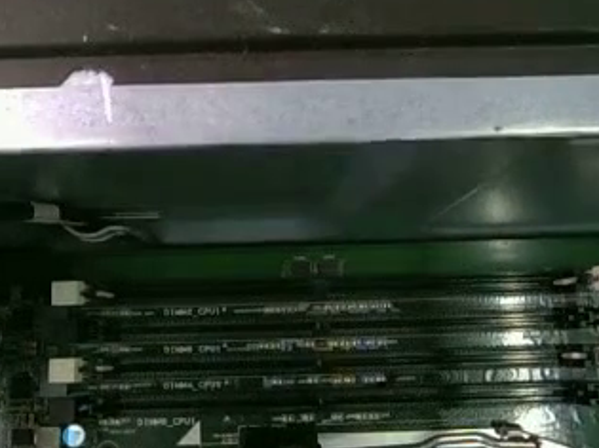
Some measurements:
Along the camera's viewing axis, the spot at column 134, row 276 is 22.0 cm out.
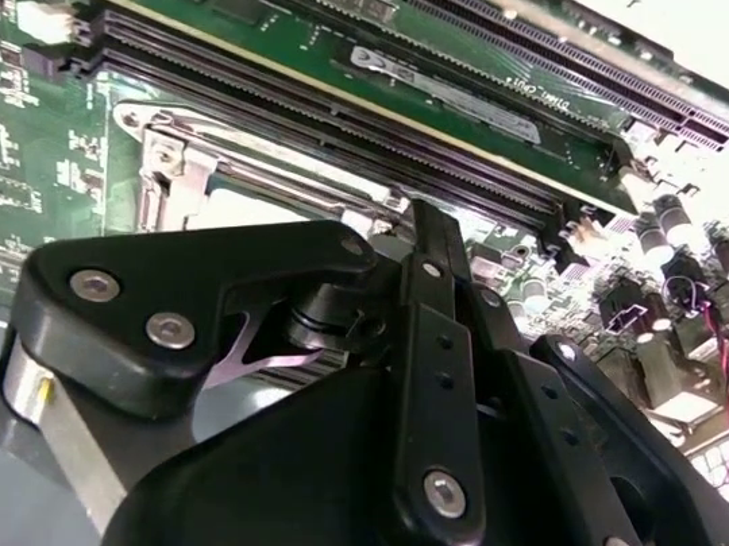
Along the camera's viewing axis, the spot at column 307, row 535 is 5.9 cm out.
